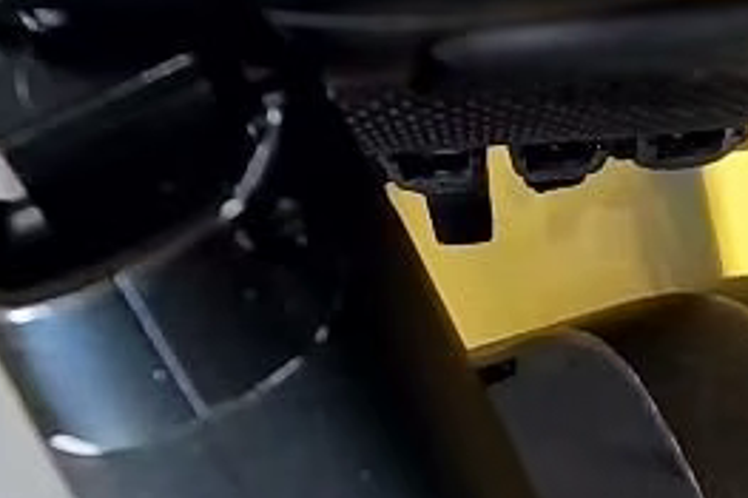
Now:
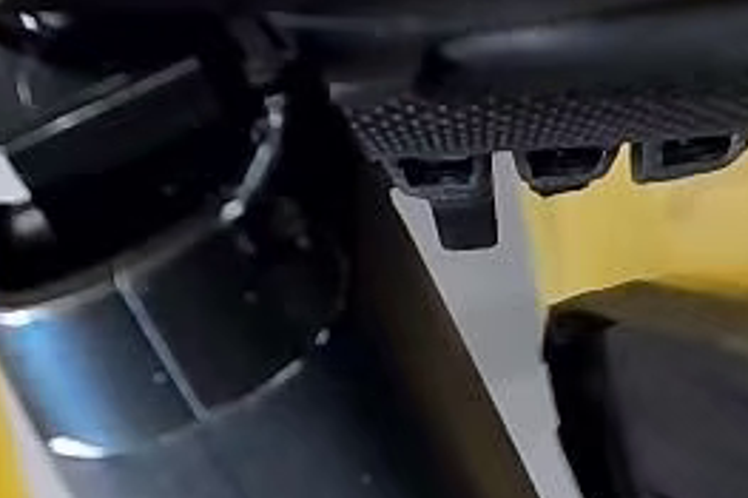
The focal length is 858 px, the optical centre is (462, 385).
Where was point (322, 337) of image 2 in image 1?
on the gripper
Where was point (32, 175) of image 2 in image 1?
on the gripper
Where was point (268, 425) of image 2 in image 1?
on the gripper
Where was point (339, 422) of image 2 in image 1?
on the gripper
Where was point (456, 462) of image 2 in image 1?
on the gripper
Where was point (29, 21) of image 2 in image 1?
on the gripper
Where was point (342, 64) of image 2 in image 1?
on the gripper
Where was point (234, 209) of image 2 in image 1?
on the gripper
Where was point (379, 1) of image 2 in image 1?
on the gripper
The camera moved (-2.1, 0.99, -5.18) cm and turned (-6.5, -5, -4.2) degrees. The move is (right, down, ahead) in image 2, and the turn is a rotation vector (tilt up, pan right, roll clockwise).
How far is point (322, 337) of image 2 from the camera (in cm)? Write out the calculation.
Match in image 1: it moves with the camera, so can't triangulate
Estimated depth: about 5.5 cm
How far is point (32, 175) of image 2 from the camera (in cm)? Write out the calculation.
Match in image 1: it moves with the camera, so can't triangulate
Estimated depth: about 5.5 cm
